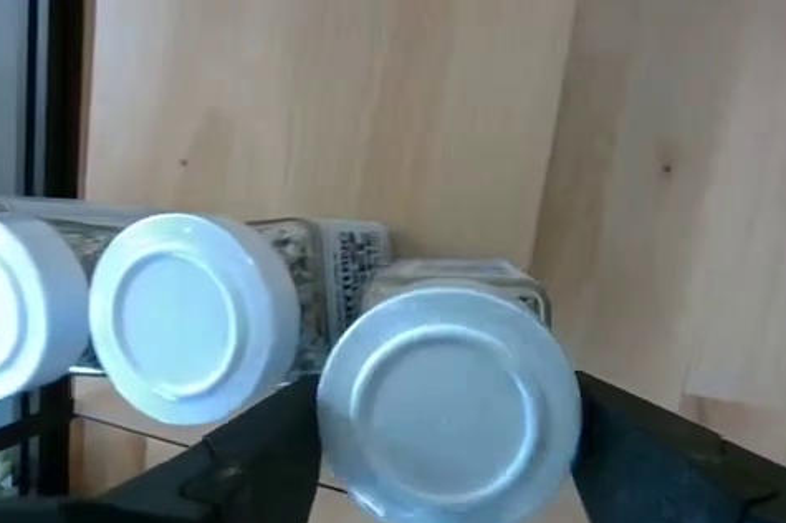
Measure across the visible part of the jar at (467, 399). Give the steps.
Actual size ~ 4.4 cm
Endpoints: (318, 399), (579, 399)
Size in pixels = 579 - 318 = 261 px
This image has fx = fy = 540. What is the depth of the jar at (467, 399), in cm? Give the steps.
Depth = focal length * actual size / size in pixels = 540 * 4.4 / 261 = 9.1 cm
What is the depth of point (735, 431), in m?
0.222
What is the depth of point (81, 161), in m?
0.285
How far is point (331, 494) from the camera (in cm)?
27.4
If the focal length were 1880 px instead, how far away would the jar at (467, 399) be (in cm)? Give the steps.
Depth = focal length * actual size / size in pixels = 1880 * 4.4 / 261 = 31.7 cm
